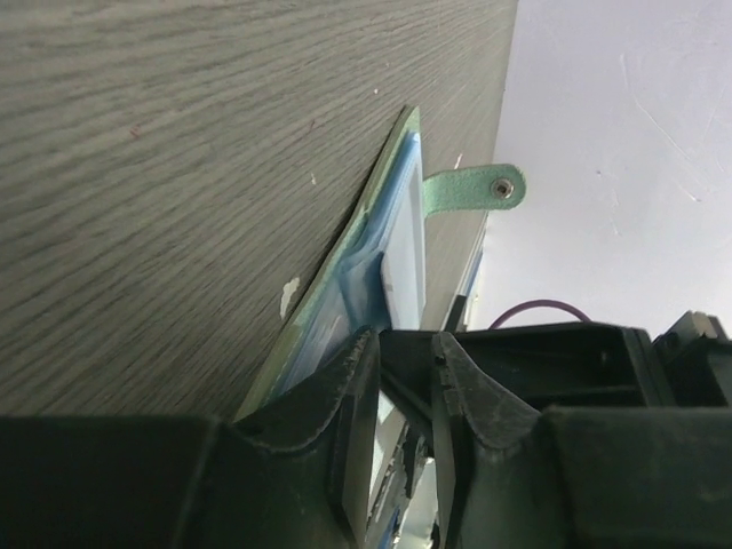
Q1. Tell me whether the spot at pixel (566, 145) is closer to the camera than the spot at pixel (130, 267).
A1. No

Q2. Under 97 centimetres from the camera, the spot at pixel (511, 229)?
A2. Yes

Q3. I'm trying to tell which is farther from the camera, the spot at pixel (423, 102) or the spot at pixel (657, 61).
A3. spot at pixel (657, 61)

Q4. how far is the spot at pixel (228, 233) from the spot at pixel (566, 145) in real life
(Unit: centimeters)
A4. 57.7

Q5. Which is nearer to the camera, would you say: the spot at pixel (228, 233) or the spot at pixel (693, 303)?
A5. spot at pixel (228, 233)

